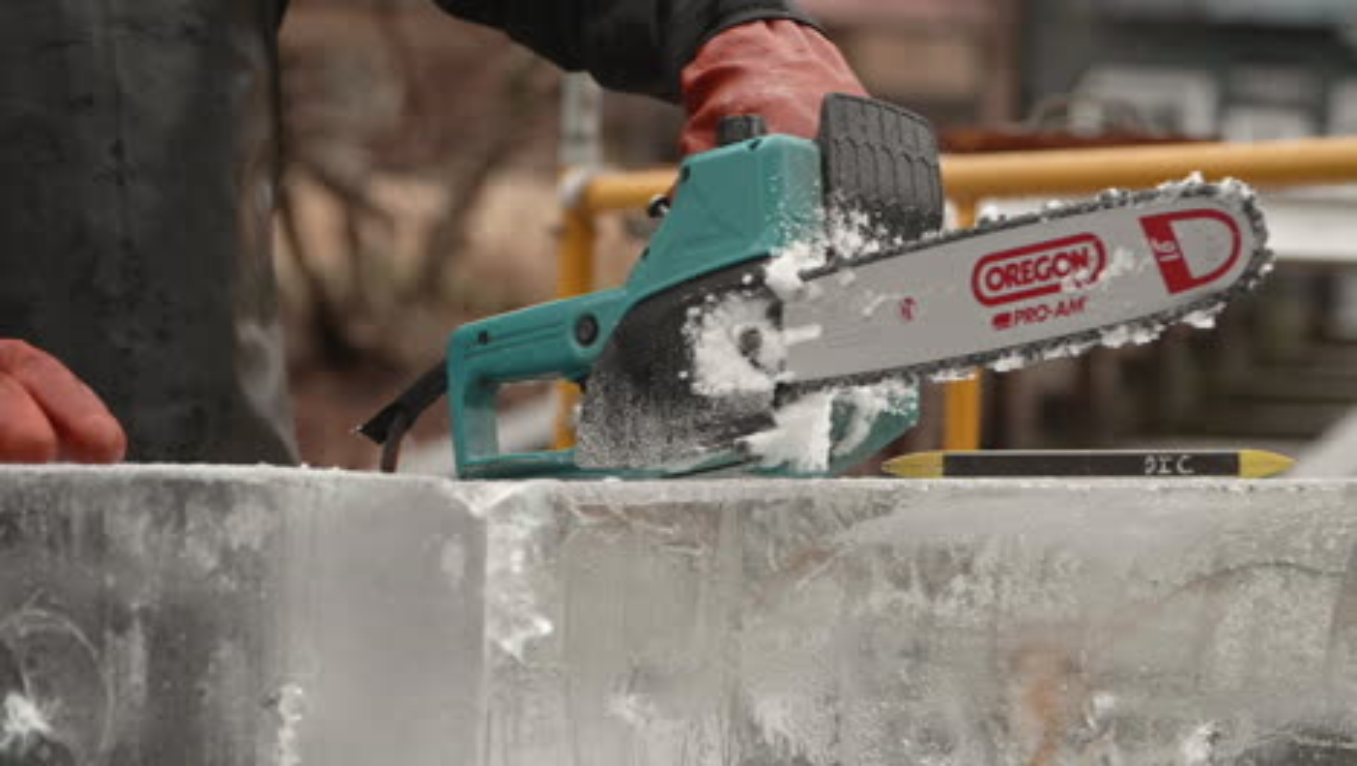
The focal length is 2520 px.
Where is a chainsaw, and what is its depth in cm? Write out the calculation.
Location: (830, 306)
Edges: (360, 427), (1256, 210)
Size in pixels = sqrt((1256 - 360)**2 + (427 - 210)**2) = 922 px
Physical size ~ 71.2 cm
Depth = focal length * physical size / size in pixels = 2520 * 71.2 / 922 = 194.6 cm
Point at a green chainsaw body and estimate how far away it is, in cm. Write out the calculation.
Location: (679, 253)
Edges: (453, 445), (917, 120)
Size in pixels = sqrt((917 - 453)**2 + (445 - 120)**2) = 566 px
Physical size ~ 44.4 cm
Depth = focal length * physical size / size in pixels = 2520 * 44.4 / 566 = 197.7 cm
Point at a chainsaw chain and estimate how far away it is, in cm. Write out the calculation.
Location: (1080, 338)
Edges: (784, 390), (1265, 227)
Size in pixels = sqrt((1265 - 784)**2 + (390 - 227)**2) = 508 px
Physical size ~ 36.6 cm
Depth = focal length * physical size / size in pixels = 2520 * 36.6 / 508 = 181.6 cm
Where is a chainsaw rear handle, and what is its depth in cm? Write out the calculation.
Location: (517, 364)
Edges: (459, 471), (604, 291)
Size in pixels = sqrt((604 - 459)**2 + (471 - 291)**2) = 231 px
Physical size ~ 20.1 cm
Depth = focal length * physical size / size in pixels = 2520 * 20.1 / 231 = 219.3 cm
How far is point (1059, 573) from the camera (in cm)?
164.5
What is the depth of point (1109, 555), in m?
1.646
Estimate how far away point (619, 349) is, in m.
2.035
